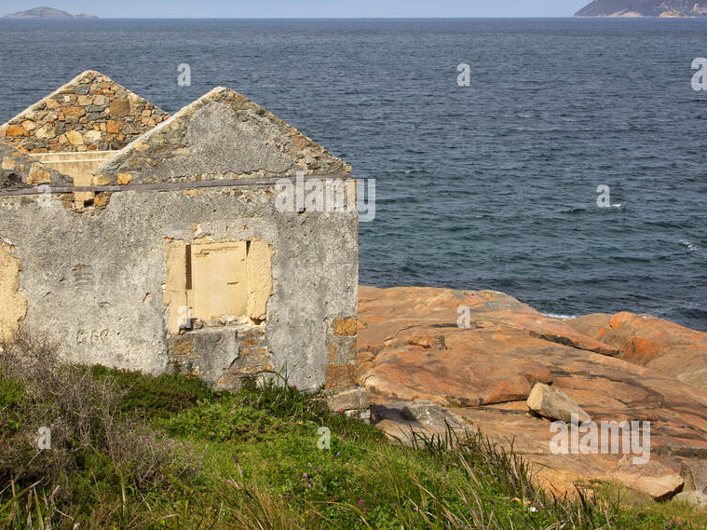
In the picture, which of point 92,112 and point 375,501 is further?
point 92,112

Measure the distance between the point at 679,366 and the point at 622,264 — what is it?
16516 millimetres

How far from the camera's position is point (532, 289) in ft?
113

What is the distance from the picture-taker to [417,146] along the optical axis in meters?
59.7

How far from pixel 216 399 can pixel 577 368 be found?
9105 millimetres

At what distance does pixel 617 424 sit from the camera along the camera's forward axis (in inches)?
671

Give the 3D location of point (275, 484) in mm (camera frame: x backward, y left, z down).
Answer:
(-10396, 849, 2376)

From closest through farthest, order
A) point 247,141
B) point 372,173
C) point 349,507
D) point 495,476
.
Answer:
point 349,507, point 495,476, point 247,141, point 372,173

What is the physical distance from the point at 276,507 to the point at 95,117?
9.26 metres

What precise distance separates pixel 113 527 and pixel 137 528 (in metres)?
0.24

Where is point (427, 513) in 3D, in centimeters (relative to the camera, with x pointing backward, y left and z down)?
(-952, -72, 245)

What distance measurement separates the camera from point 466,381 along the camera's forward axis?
62.1 feet

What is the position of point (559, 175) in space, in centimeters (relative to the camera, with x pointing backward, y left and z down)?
(-5272, -1127, -491)

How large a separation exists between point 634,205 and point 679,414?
98.2 ft

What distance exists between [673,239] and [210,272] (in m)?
31.0

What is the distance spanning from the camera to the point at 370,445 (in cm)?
1263

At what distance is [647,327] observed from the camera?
77.5 ft

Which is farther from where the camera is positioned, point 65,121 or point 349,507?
point 65,121

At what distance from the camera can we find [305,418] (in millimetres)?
13750

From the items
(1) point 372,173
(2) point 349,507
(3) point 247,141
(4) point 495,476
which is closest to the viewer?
(2) point 349,507

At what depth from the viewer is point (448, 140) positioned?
6233 cm

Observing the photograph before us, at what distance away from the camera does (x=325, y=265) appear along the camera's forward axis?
14.4 metres

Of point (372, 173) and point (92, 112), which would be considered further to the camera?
point (372, 173)
